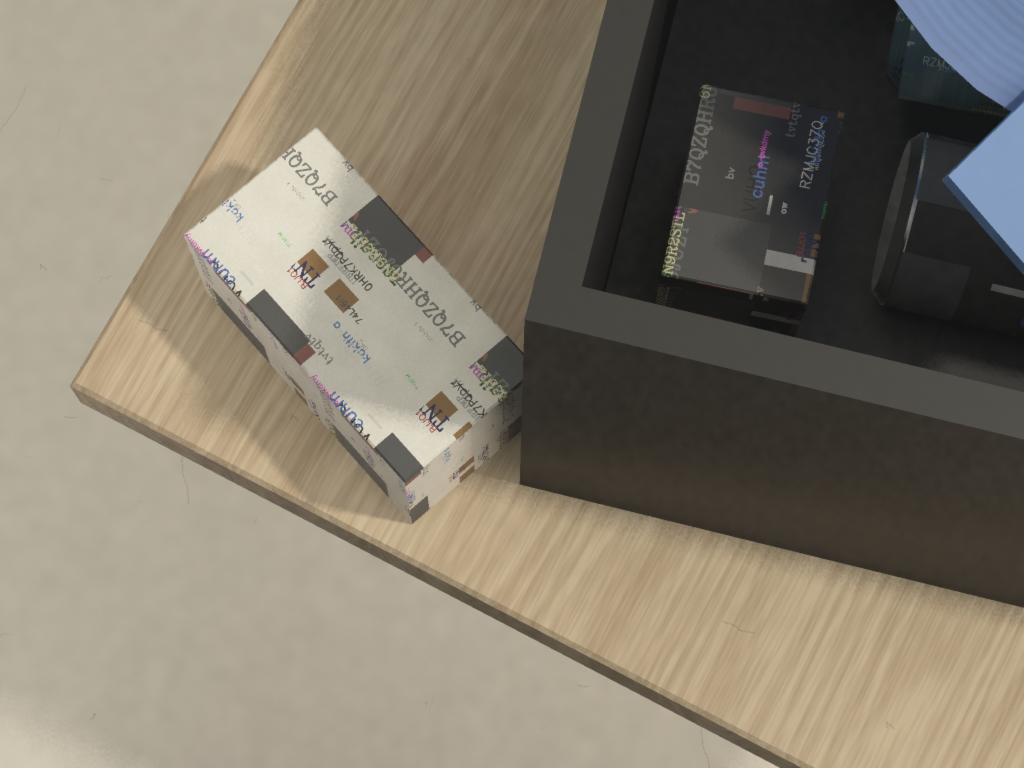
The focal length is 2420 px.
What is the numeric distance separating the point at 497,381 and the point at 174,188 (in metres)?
0.843

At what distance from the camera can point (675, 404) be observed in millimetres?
750

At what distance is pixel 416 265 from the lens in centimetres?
86.1

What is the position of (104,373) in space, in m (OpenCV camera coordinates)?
(-0.156, -0.004, 0.925)

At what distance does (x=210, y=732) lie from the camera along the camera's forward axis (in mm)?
1556

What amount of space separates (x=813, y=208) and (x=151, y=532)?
81.9cm

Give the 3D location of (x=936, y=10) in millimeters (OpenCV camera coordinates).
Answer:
(132, -116, 754)

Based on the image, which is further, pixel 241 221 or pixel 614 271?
pixel 614 271

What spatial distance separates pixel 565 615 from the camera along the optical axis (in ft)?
2.958

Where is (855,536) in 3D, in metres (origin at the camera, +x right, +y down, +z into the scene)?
(0.122, 0.054, 0.860)

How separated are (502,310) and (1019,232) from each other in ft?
0.816

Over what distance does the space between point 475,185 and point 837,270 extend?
14.4 centimetres

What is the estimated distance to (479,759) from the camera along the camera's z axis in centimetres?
155.2

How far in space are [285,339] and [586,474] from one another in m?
0.118

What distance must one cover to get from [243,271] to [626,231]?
0.161 m

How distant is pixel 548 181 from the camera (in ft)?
3.103

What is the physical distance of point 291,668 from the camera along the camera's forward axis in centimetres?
156.7

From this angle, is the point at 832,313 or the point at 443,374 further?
the point at 832,313

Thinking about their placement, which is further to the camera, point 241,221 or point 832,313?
point 832,313

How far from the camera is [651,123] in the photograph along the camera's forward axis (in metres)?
0.949

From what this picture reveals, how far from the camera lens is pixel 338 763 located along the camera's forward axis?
61.08 inches
